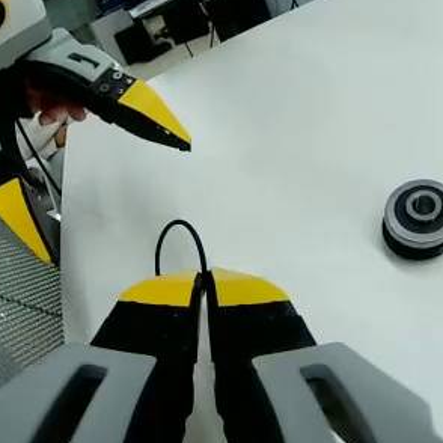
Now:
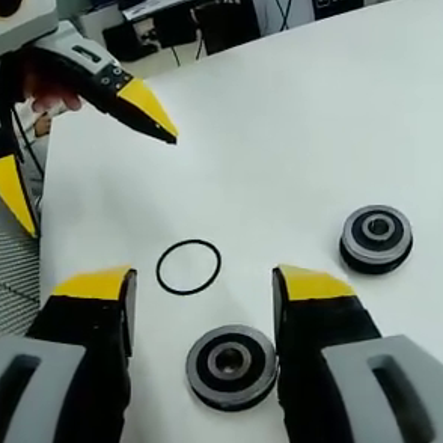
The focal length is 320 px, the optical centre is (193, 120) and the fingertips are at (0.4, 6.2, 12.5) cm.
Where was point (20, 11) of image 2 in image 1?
[5, 24]
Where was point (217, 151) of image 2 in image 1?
[238, 142]
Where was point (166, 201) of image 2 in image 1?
[190, 202]
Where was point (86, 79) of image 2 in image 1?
[85, 88]
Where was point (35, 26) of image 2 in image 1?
[25, 38]
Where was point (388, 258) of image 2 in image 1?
[437, 240]
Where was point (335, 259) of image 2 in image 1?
[378, 247]
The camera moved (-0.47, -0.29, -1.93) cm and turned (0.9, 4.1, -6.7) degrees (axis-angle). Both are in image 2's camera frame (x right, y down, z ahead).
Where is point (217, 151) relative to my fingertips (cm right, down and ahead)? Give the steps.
Match in image 1: (238, 142)
Lens distortion: small
Without the rotation = (238, 142) rotated by (-0.9, -4.1, 6.7) degrees = (212, 151)
Parallax in x = 212 - 217 = -5 px, too small to triangulate
Depth by eye ≈ 30.2 cm
Right of the camera = (x - centre x) · depth / focal length = (217 - 193) · 30.2 / 320 = 2.3 cm
Down from the camera = (y - centre y) · depth / focal length = (151 - 120) · 30.2 / 320 = 2.9 cm
Offset = (right, down, depth) - fingertips = (2.3, 2.9, 30.2) - (0.4, 6.2, 12.5) = (1.9, -3.3, 17.7) cm
Would the fingertips close on that exact spot? no
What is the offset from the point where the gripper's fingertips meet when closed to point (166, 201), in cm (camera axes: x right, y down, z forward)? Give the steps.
Match in image 1: (190, 202)
Lens distortion: small
Without the rotation = (190, 202) rotated by (-0.9, -4.1, 6.7) degrees = (157, 205)
Parallax in x = 157 - 166 = -9 px, too small to triangulate
Depth by eye ≈ 25.6 cm
Right of the camera = (x - centre x) · depth / focal length = (166 - 193) · 25.6 / 320 = -2.2 cm
Down from the camera = (y - centre y) · depth / focal length = (201 - 120) · 25.6 / 320 = 6.5 cm
Offset = (right, down, depth) - fingertips = (-2.2, 6.5, 25.6) - (0.4, 6.2, 12.5) = (-2.6, 0.3, 13.1) cm
Would the fingertips close on that exact spot? no
